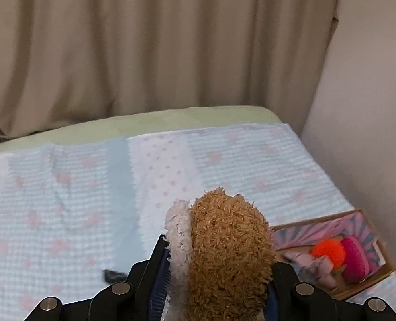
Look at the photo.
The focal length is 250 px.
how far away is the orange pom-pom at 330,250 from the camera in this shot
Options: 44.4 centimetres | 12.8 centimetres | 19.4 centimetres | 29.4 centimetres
44.4 centimetres
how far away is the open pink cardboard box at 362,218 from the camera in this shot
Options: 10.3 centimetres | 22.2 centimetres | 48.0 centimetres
48.0 centimetres
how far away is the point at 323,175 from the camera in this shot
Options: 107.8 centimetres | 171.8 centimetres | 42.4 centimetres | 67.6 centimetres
67.6 centimetres
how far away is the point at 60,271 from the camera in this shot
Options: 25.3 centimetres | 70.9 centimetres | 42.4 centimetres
42.4 centimetres
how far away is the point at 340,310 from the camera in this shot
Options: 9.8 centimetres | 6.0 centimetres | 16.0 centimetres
6.0 centimetres
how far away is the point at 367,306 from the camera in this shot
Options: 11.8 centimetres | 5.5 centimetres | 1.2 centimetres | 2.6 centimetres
5.5 centimetres
